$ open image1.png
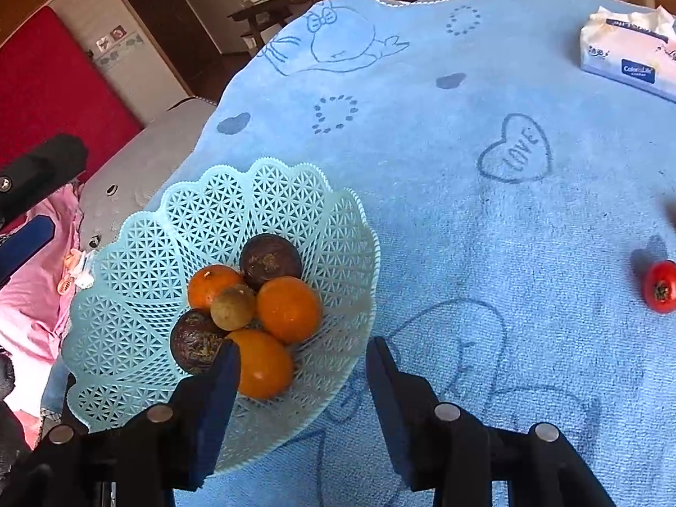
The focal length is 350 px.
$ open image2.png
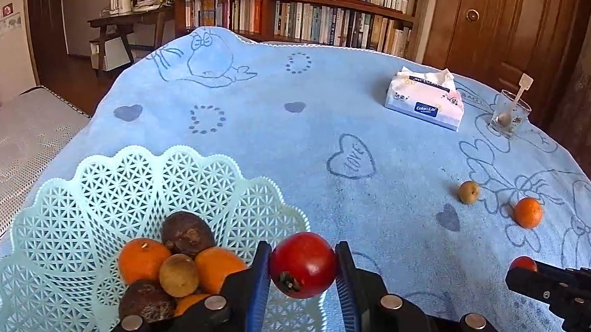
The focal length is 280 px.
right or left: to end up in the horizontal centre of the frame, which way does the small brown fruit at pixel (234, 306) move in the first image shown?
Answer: right
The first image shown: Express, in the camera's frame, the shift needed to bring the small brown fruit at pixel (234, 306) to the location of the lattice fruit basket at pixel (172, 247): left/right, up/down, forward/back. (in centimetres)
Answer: 6.8 cm to the left / 3.6 cm up / 7.9 cm forward
